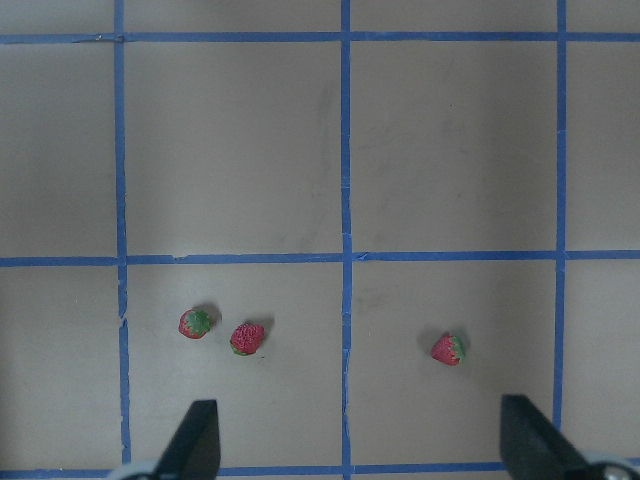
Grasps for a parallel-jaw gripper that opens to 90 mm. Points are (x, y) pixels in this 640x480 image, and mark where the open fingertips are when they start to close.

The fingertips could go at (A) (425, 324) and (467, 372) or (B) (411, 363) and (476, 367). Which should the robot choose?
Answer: A

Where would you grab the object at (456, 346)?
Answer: [[432, 377], [463, 319]]

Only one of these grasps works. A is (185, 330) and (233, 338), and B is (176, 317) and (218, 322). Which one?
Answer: B

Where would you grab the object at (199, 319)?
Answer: [[180, 304], [213, 339]]

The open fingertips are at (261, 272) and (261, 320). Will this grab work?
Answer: No

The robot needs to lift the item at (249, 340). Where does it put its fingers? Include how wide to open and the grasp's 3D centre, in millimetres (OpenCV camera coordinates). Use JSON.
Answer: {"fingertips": [[226, 325], [269, 347]], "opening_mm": 52, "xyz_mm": [-80, 103, 503]}

